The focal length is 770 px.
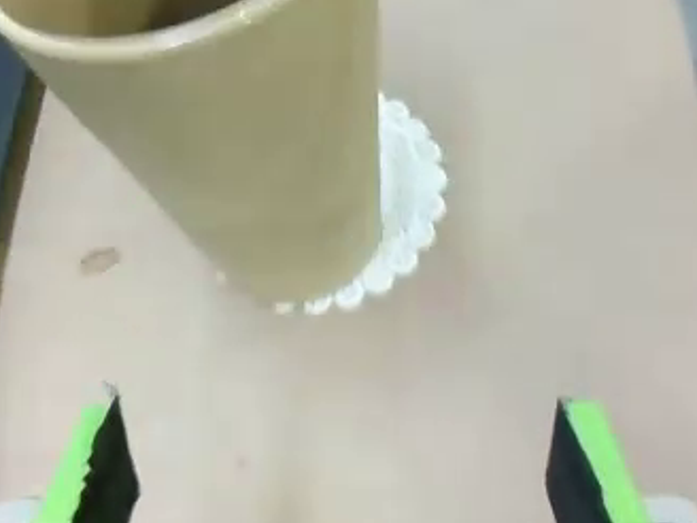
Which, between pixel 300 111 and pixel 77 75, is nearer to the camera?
pixel 77 75

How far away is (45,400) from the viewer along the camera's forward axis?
27.0cm

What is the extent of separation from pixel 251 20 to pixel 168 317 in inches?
6.72

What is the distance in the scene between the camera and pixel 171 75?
13.3cm

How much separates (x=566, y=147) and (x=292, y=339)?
12.6 centimetres

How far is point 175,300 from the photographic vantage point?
0.917ft

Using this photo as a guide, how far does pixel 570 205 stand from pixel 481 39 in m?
0.083

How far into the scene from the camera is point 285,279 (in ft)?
0.810

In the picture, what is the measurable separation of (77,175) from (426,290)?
0.497 ft

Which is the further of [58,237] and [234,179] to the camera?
[58,237]

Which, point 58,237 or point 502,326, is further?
point 58,237

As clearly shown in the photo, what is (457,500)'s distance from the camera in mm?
243

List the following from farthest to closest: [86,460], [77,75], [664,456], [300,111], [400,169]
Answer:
[400,169], [664,456], [300,111], [77,75], [86,460]

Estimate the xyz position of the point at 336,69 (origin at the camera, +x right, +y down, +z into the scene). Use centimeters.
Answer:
(-0.2, -4.0, 15.7)

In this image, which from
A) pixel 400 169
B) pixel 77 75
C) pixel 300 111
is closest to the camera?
pixel 77 75

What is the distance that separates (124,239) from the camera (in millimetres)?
292

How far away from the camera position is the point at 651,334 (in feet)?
0.838

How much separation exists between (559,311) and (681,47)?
0.132 meters

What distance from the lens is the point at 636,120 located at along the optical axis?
0.941 ft

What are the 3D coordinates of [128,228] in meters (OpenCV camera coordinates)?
(-0.086, -0.012, 0.294)

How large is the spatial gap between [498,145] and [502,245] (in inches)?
1.63

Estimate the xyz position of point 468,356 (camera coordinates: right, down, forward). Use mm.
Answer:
(41, 33, 261)

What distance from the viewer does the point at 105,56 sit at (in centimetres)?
12.7
